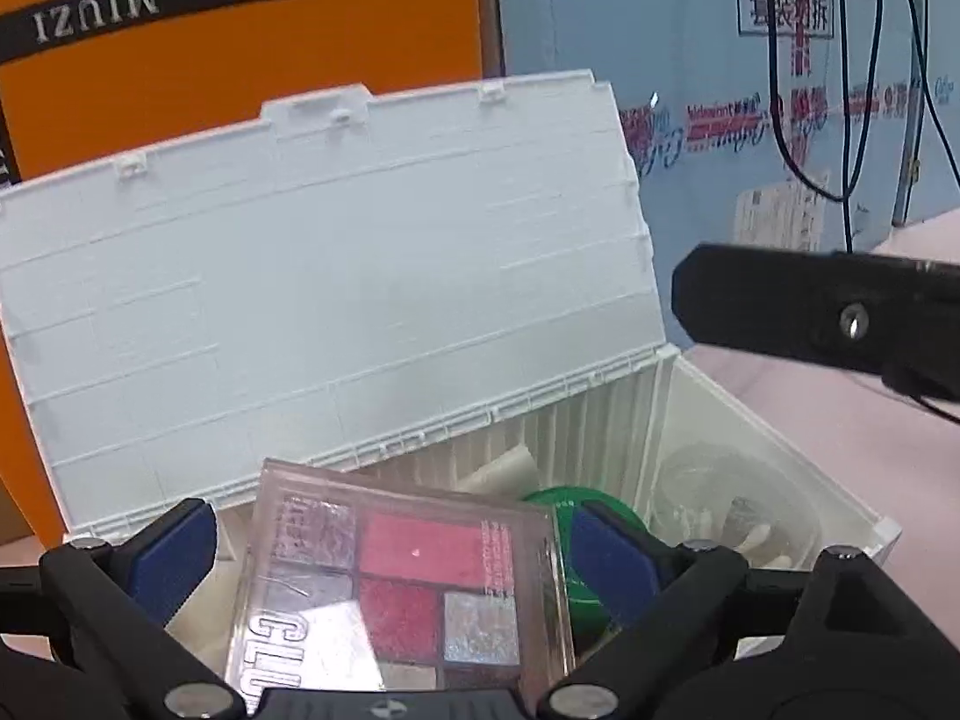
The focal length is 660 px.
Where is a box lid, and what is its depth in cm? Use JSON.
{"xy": [318, 297], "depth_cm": 18.8}
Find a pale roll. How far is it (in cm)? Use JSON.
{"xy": [500, 471], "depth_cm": 19.7}
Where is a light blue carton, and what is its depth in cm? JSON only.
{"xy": [653, 1], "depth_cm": 26.1}
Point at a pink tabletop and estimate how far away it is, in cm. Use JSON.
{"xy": [853, 457], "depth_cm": 28.3}
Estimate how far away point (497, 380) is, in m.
0.206
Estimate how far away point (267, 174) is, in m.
0.180
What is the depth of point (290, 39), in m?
0.176
